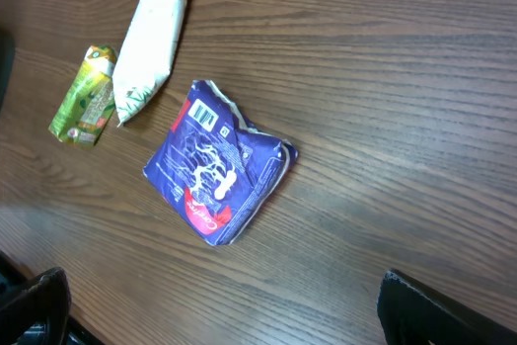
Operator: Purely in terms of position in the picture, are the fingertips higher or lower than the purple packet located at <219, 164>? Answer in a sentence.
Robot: The fingertips are lower in the picture.
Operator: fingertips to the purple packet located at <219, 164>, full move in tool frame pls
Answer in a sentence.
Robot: The fingertips will meet the purple packet located at <219, 164> after a gripper-frame move of 4 mm to the left, 55 mm down and 212 mm forward.
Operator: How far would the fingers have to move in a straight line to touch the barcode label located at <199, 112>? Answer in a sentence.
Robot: Right now, the barcode label located at <199, 112> is 246 mm from the gripper tips.
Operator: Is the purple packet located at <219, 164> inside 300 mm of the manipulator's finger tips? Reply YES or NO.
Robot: YES.
